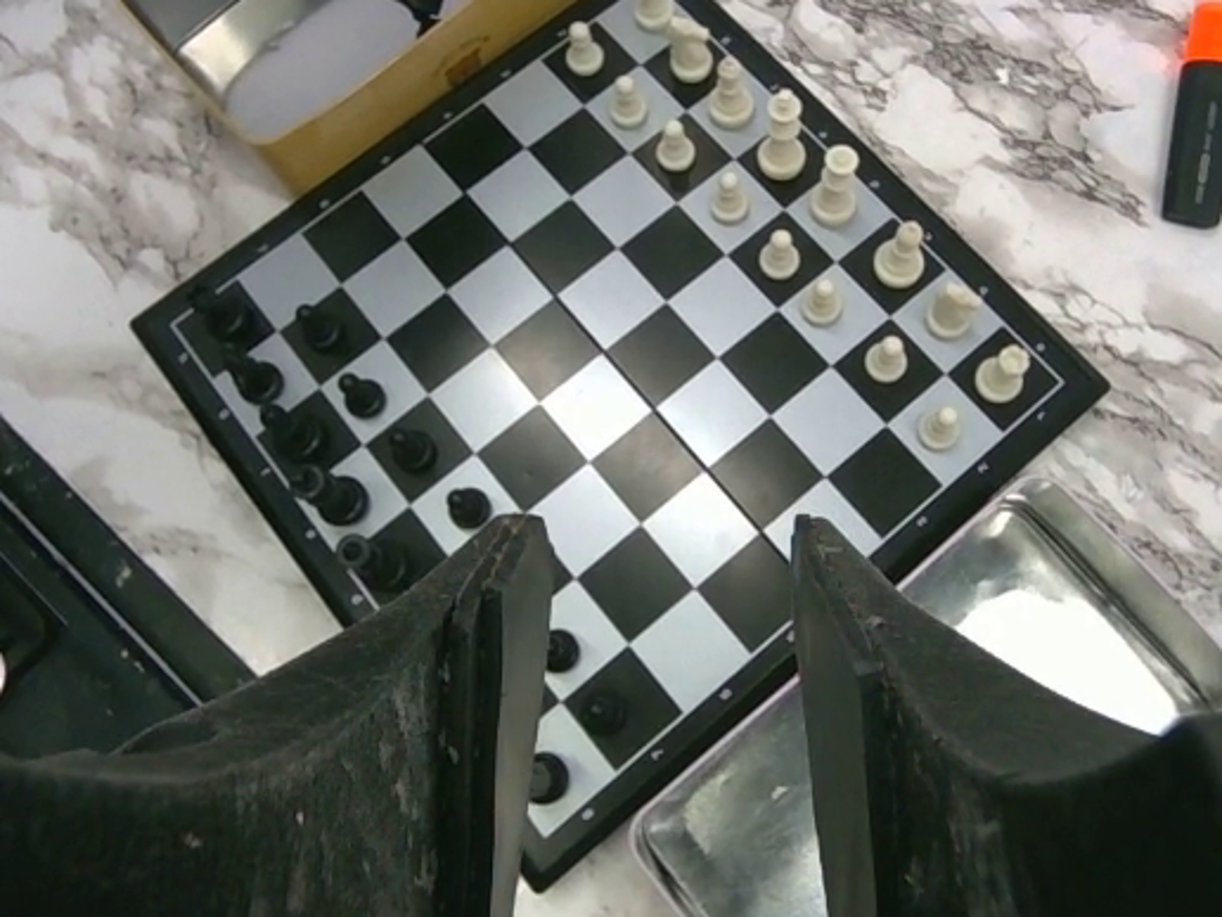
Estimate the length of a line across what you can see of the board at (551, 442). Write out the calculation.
True size ≈ 27.9 cm
Endpoints: (332, 608), (898, 183)
Apparent size = √((898 − 332)² + (608 − 183)²) = 708 px
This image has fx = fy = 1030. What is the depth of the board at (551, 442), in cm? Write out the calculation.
Distance = focal length × true size / apparent size = 1030 × 27.9 / 708 = 40.6 cm
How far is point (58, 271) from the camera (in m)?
0.447
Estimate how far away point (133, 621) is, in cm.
40.4
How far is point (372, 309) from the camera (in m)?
0.418
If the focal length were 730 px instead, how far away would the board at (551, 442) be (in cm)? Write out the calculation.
Distance = focal length × true size / apparent size = 730 × 27.9 / 708 = 28.8 cm
